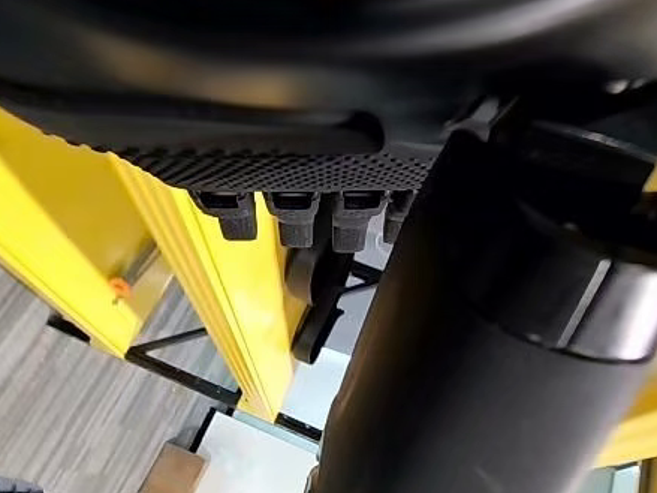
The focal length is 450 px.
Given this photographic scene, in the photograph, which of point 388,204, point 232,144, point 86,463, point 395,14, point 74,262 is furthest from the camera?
point 86,463

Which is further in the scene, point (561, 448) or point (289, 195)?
point (289, 195)

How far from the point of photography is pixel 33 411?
1.098 m

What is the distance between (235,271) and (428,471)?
1.333 ft

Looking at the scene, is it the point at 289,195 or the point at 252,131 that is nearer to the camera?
the point at 252,131

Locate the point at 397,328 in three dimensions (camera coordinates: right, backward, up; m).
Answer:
(0.010, -0.065, -0.012)

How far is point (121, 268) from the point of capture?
0.926 m

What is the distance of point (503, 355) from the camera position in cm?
5.7

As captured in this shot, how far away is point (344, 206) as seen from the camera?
13.2 cm

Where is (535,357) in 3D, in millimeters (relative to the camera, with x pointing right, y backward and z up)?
(26, -56, -14)

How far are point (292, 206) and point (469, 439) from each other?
0.306 ft

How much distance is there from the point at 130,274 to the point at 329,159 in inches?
38.34

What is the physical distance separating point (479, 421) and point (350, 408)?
2.2 cm

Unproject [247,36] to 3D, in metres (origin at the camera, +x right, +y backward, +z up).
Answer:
(-0.009, -0.051, 0.023)

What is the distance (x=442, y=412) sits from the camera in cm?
6.2

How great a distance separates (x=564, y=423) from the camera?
5.9 centimetres

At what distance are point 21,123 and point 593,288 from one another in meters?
0.738

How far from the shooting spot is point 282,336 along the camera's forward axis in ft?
2.455

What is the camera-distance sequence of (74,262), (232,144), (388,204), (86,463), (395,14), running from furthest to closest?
(86,463) > (74,262) > (388,204) > (232,144) > (395,14)

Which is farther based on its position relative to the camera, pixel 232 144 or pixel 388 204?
pixel 388 204

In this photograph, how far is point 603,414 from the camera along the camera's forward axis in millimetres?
59

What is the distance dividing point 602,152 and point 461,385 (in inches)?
1.31

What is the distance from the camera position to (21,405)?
3.471ft
